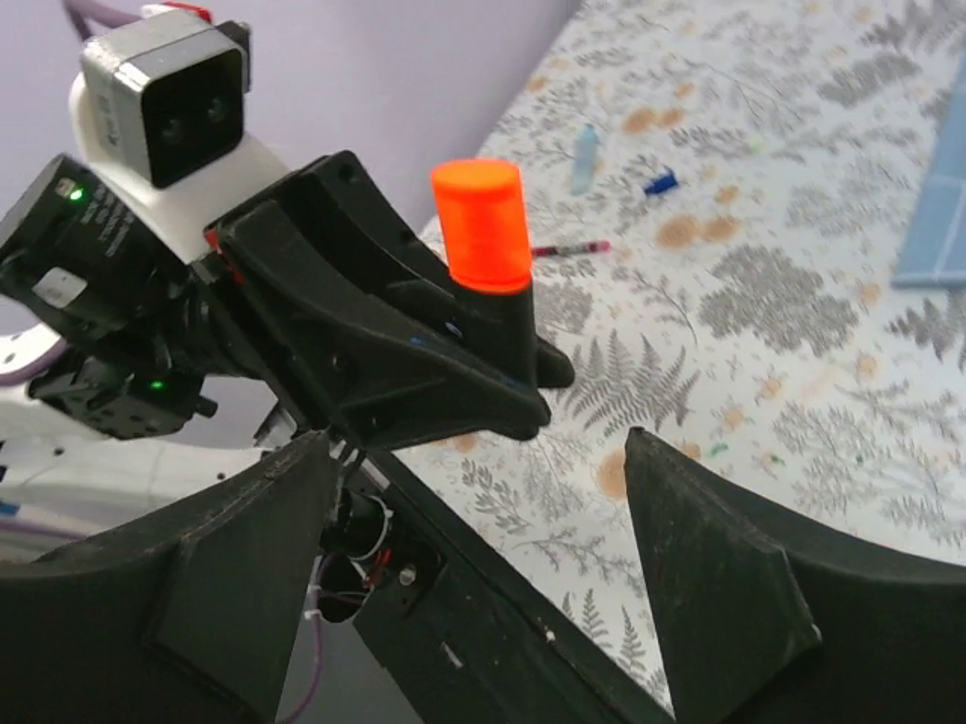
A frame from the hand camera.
1. Under 10 centimetres from my fingertips to the bright orange cap at (477, 192)? Reply YES or NO.
YES.
